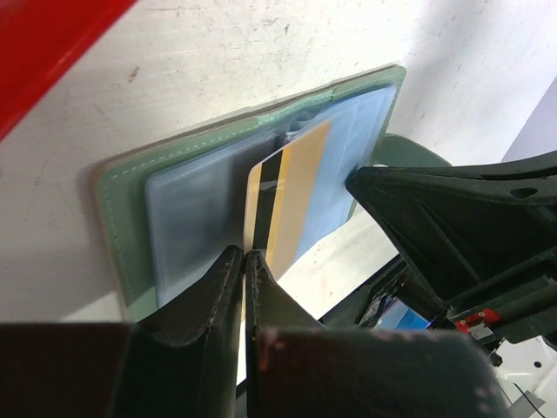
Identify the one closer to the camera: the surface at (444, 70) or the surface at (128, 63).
surface at (128, 63)
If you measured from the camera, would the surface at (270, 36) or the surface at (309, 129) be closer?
surface at (270, 36)
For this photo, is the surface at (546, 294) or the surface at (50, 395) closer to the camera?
surface at (50, 395)
